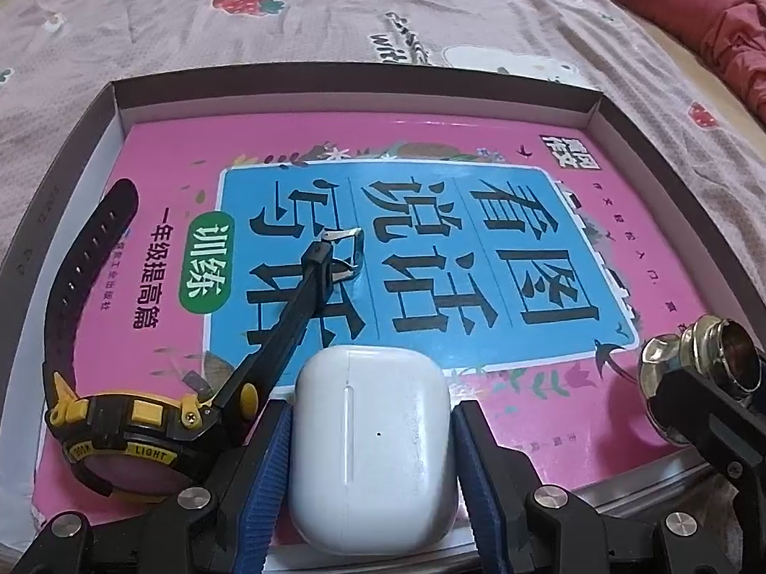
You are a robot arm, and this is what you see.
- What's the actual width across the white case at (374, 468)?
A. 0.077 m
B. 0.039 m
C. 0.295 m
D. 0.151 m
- B. 0.039 m
